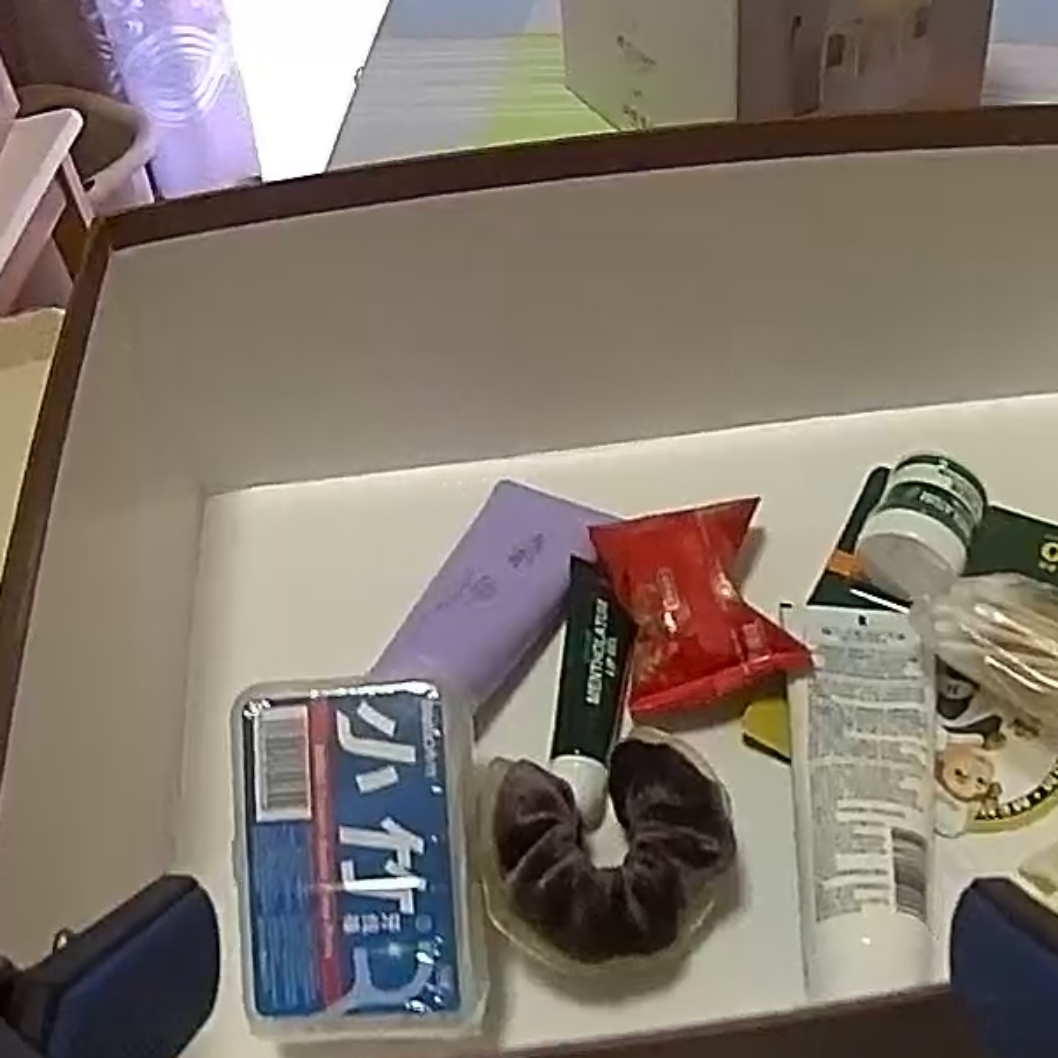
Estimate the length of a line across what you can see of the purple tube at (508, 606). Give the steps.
True size ≈ 3.8 cm
Edges: (444, 564), (552, 636)
Apparent size = √((552 - 444)² + (636 - 564)²) = 130 px
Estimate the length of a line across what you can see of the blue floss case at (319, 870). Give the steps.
True size ≈ 5.6 cm
Edges: (234, 875), (474, 863)
Apparent size = √((474 - 234)² + (875 - 863)²) = 240 px
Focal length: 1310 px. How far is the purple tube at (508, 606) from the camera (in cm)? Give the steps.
Distance from the camera = focal length × true size / apparent size = 1310 × 3.8 / 130 = 38.3 cm
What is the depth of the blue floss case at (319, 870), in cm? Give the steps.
Distance from the camera = focal length × true size / apparent size = 1310 × 5.6 / 240 = 30.6 cm
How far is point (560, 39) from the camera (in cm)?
59.6
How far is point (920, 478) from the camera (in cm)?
37.0
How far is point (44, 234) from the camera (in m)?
1.246
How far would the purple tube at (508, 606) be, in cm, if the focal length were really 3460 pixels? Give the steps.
Distance from the camera = focal length × true size / apparent size = 3460 × 3.8 / 130 = 101.1 cm
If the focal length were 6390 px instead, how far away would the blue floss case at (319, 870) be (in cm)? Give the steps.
Distance from the camera = focal length × true size / apparent size = 6390 × 5.6 / 240 = 149.1 cm
